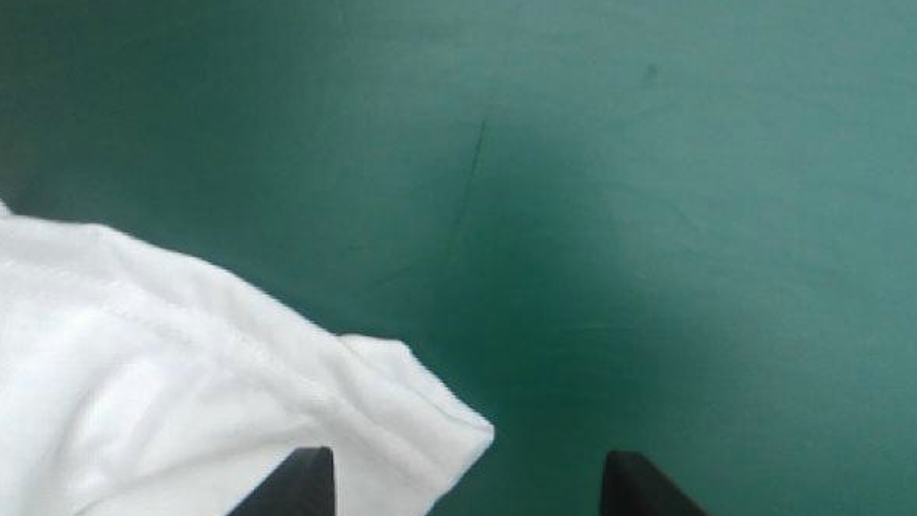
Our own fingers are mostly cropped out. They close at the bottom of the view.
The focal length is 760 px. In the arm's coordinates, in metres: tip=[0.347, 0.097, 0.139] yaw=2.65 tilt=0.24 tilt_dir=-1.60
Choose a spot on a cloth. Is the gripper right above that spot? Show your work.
Cloth: at (141, 385)
Spot straight below the gripper: (488, 411)
Gap right in the image ~ -0.077 m
Gap up in the image ~ 0.004 m
Image right, in the arm's axes = (cos(yaw), sin(yaw)) = (cos(2.65), sin(2.65)) = (-0.882, 0.472)
Image up, in the arm's axes = (-sin(yaw), cos(yaw)) = (-0.472, -0.882)
Move = gap right * image right + gap up * image up = -0.077 * (-0.882, 0.472) + 0.004 * (-0.472, -0.882) = (0.066, -0.040) m
Goal = tip + move = (0.347, 0.097) + (0.066, -0.040) = (0.413, 0.057) m
Distance to move = sqrt(0.066**2 + (-0.040)**2) = 0.077 m
Lined up (within 0.02 m)? 0.077 >= 0.02, so no
